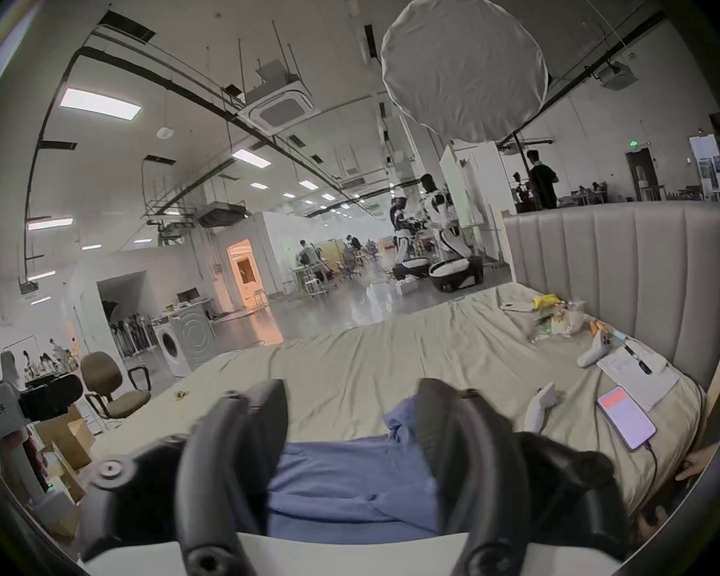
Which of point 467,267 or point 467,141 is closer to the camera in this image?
point 467,141

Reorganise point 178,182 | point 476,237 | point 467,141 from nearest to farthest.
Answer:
point 467,141 < point 476,237 < point 178,182

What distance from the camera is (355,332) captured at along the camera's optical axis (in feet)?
3.899

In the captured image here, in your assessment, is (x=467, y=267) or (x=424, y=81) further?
(x=467, y=267)

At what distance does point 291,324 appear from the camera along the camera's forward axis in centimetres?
386.0

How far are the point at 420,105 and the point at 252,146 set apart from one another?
4.802 meters

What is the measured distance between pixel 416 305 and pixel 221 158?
7.366m

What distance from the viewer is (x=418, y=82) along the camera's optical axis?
85.9 cm

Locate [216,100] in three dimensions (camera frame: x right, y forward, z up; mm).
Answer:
(-2913, 3158, 3825)

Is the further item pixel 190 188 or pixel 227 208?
pixel 227 208

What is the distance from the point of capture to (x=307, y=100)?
2726mm

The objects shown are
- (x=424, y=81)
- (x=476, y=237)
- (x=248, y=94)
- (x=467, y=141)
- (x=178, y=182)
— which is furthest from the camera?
(x=178, y=182)

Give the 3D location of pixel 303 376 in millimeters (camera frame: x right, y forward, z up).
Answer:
(-220, 861, -347)

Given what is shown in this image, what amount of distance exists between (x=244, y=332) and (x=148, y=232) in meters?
5.646

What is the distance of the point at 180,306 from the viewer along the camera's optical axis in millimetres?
2434

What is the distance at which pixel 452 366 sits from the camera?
646 millimetres

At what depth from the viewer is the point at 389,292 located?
13.303ft

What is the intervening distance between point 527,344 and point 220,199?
8.761 metres

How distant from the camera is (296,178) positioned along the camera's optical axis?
7679mm

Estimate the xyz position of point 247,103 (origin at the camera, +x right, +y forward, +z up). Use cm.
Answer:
(-159.4, 242.5, 264.1)

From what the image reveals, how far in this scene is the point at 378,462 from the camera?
379 millimetres

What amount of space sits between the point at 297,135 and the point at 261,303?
5.743 metres

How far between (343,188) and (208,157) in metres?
4.753
